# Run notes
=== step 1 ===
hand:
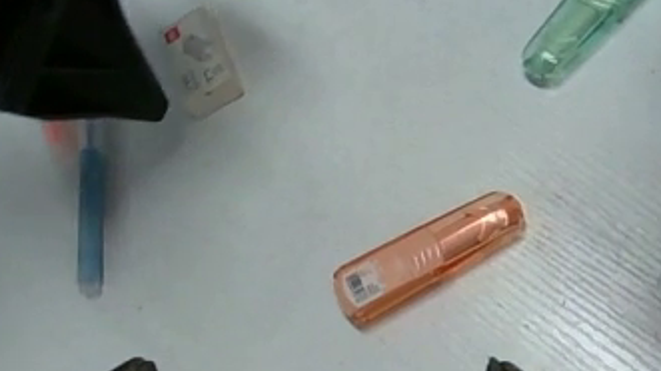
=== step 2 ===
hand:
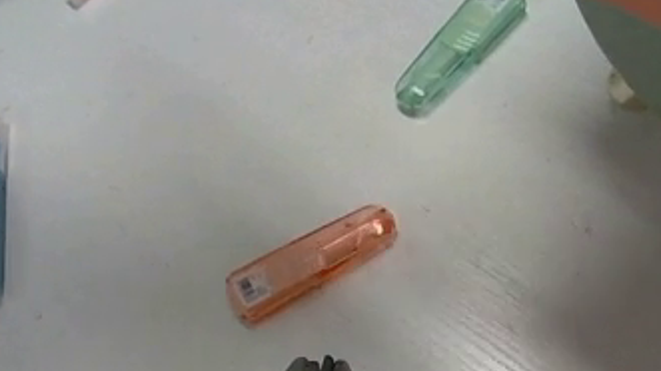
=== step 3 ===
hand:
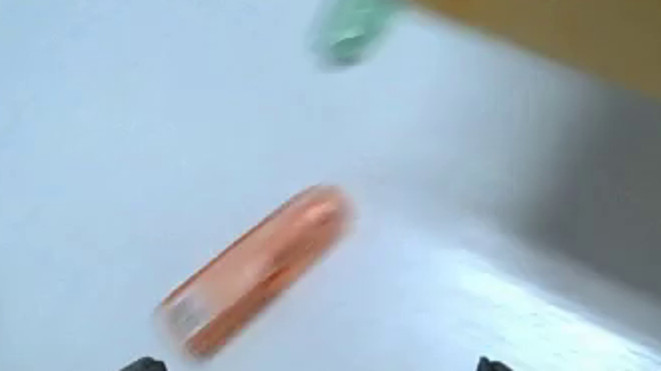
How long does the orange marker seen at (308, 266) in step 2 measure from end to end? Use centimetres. approximately 8.6 cm
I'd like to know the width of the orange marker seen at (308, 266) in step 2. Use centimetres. approximately 2.6 cm
